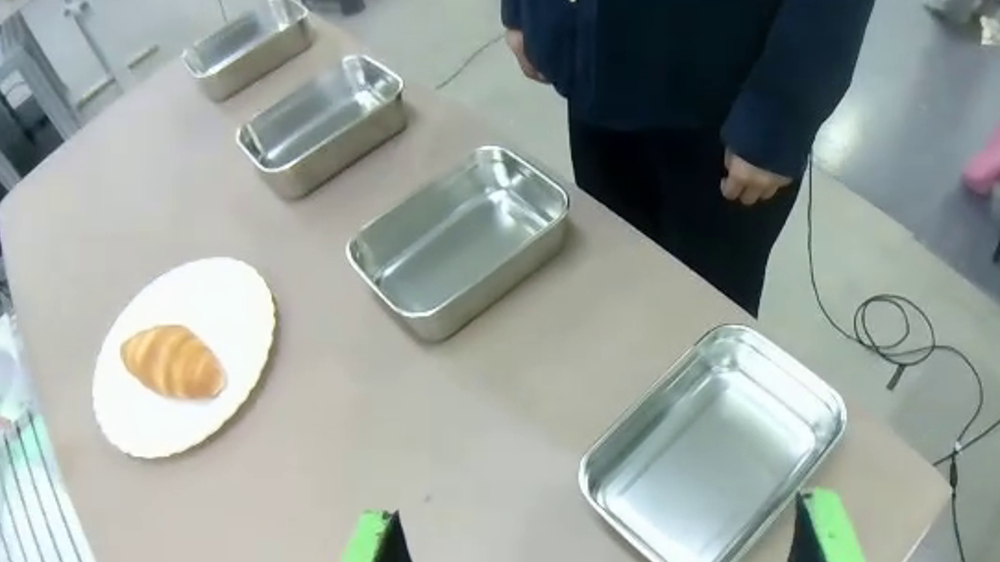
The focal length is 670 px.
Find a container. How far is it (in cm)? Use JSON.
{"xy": [703, 463], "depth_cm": 50.6}
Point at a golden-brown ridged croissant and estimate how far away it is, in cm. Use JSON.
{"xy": [169, 359], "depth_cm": 53.6}
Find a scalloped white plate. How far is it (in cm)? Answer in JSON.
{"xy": [219, 296], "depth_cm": 60.8}
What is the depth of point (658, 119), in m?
0.74
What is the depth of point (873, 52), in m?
2.15
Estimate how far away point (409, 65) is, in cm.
218.1
